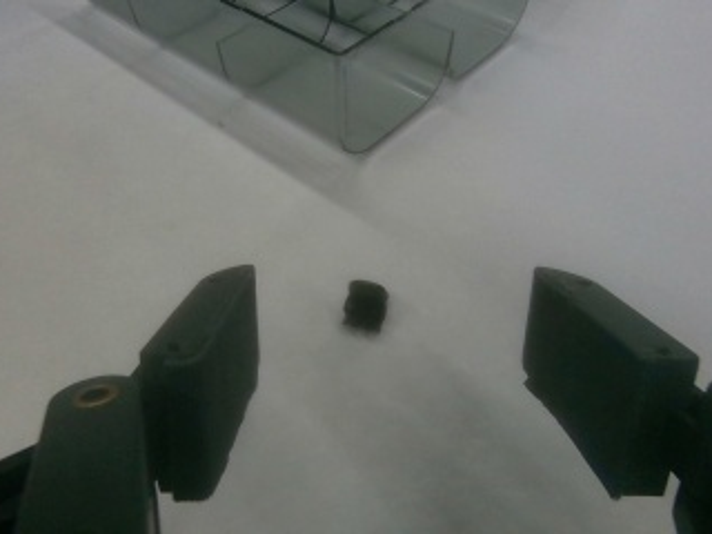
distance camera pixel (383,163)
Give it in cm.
17.6 centimetres
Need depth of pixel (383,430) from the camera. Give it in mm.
122 millimetres
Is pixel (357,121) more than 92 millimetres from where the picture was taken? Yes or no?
yes
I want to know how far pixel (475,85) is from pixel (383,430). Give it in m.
0.148 metres
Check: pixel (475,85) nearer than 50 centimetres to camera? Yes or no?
yes
